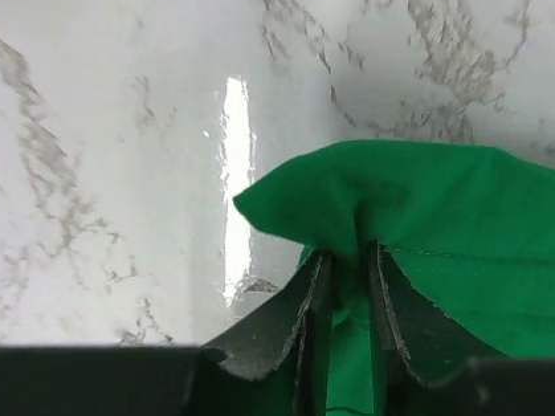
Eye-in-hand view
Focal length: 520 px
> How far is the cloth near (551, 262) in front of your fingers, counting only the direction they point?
Approximately 2.7 centimetres.
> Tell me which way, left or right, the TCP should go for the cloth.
Right.
